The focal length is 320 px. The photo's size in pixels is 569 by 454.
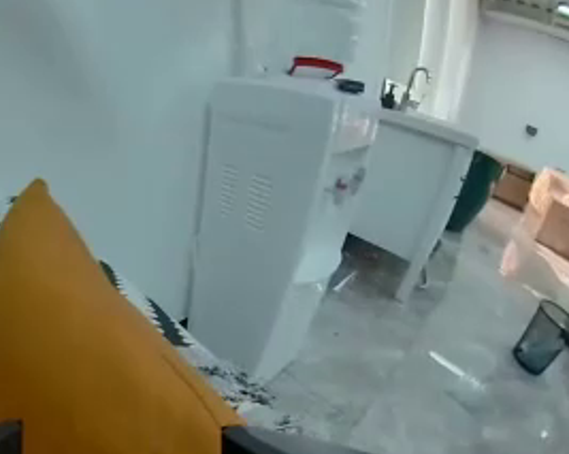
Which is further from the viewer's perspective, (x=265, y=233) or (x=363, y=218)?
(x=363, y=218)

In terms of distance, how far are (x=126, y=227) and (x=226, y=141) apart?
0.961 feet

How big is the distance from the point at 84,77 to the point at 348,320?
4.338 feet

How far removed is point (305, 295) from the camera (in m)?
0.842

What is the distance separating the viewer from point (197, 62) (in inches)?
25.44

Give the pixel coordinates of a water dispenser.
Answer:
[310, 96]

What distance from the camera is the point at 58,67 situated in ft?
1.313

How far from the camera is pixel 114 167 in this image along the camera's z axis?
0.551m

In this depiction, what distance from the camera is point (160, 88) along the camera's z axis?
1.930 feet

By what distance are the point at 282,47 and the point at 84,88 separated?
0.400m

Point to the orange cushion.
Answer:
(67, 376)

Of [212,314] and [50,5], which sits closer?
[50,5]

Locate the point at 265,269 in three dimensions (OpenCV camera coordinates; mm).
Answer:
(-41, 97, 765)

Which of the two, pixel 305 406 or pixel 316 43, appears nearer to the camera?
pixel 316 43

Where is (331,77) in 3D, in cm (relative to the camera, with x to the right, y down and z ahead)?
(10.4, -28.4, 65.3)

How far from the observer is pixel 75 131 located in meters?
0.461

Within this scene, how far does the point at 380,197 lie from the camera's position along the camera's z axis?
169.8 centimetres

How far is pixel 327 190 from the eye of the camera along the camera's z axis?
683 millimetres

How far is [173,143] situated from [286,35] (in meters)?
0.319
